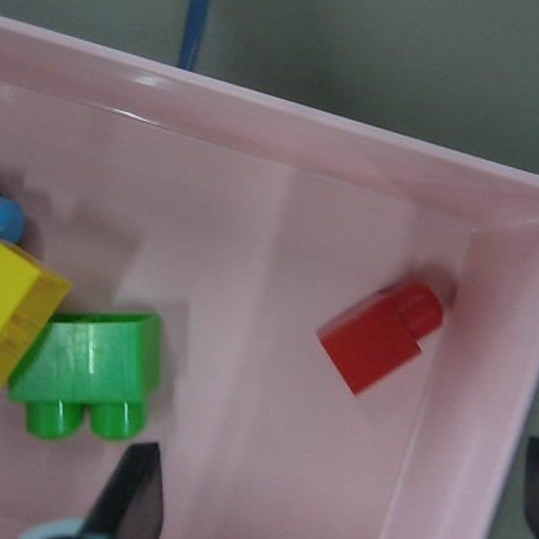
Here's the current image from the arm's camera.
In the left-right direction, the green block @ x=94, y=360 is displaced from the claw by 4 inches to the left.
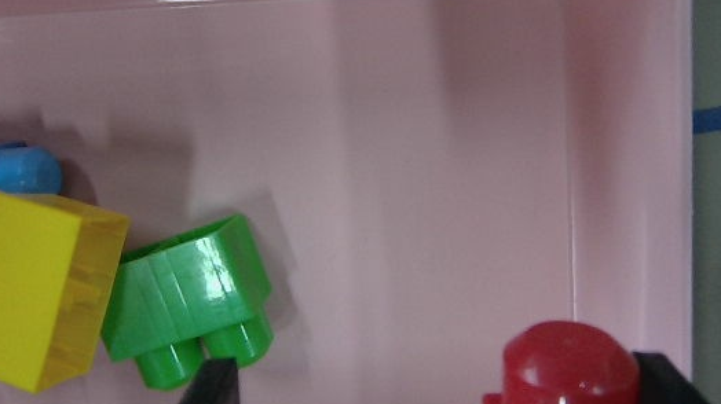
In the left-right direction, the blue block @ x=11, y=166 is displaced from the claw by 6 inches to the left.
